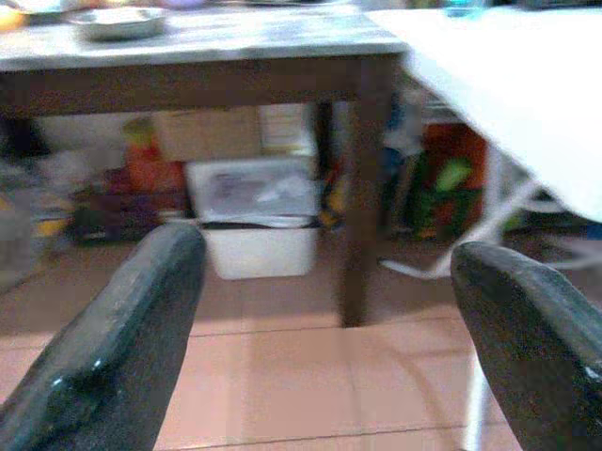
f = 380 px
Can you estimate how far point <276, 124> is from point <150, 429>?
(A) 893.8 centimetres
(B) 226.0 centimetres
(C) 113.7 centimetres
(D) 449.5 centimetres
C
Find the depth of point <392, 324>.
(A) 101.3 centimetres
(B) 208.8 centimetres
A
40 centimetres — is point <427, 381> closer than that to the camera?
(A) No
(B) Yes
A
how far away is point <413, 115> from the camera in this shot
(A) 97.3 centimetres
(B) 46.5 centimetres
A
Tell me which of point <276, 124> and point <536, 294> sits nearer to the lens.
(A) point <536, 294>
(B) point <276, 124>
A
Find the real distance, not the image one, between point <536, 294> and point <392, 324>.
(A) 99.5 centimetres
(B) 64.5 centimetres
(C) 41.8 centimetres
A
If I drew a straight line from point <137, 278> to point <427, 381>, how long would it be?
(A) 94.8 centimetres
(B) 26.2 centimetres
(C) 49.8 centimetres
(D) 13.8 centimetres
A
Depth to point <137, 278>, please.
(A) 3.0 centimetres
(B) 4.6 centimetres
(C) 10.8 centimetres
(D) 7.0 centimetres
D
